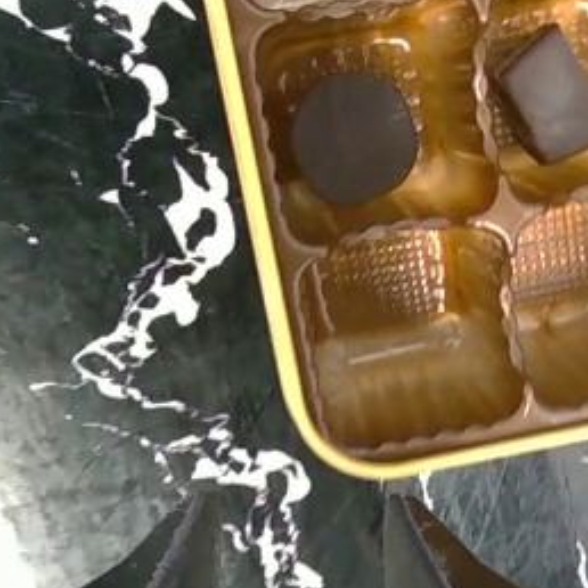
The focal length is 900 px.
Q: From this vantage point, how far off is the chocolate at (354, 135)? [cm]
A: 19.7 cm
Q: Planning a pinch grasp on the chocolate at (354, 135): how wide is it? [cm]
A: 2.7 cm
